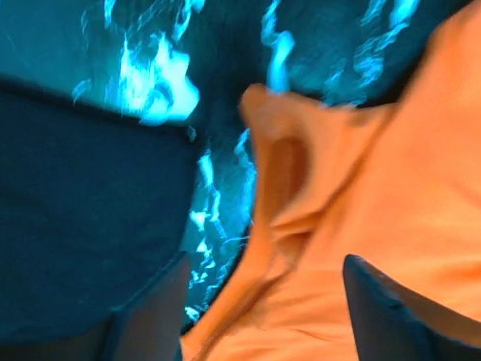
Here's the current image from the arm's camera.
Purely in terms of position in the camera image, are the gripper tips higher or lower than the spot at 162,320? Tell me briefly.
In the camera image, the gripper tips appear higher than the spot at 162,320.
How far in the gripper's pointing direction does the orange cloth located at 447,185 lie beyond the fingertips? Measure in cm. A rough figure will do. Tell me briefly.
Close to 7 cm.
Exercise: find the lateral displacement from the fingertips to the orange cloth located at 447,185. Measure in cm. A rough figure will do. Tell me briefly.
Probably 10 cm right.
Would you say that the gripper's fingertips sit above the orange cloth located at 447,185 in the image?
No.
